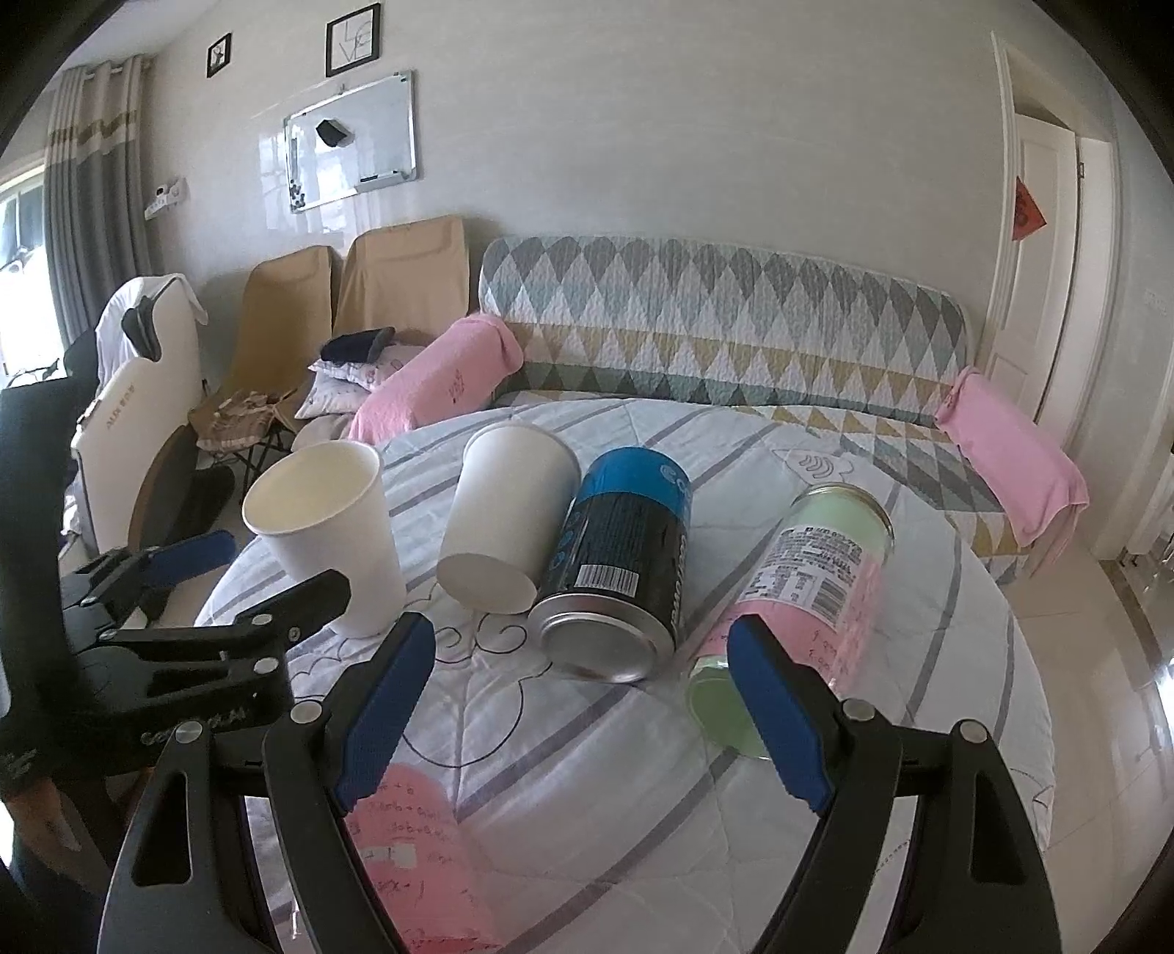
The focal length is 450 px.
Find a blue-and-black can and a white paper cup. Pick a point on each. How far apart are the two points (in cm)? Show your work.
Blue-and-black can: pixel (605, 617), depth ≈ 17.1 cm
White paper cup: pixel (332, 531), depth ≈ 16.8 cm
Difference in the image plane ≈ 11.7 cm
Depth difference = 17.1 - 16.8 = 0.3 cm
Total distance = sqrt(difference in the image plane^2 + depth difference^2) = sqrt(11.7^2 + 0.3^2) = 11.7 cm
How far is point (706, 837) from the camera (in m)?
0.138
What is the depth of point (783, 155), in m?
0.959
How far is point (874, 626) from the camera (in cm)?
21.0
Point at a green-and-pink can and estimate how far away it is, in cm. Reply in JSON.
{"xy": [813, 588], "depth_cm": 15.8}
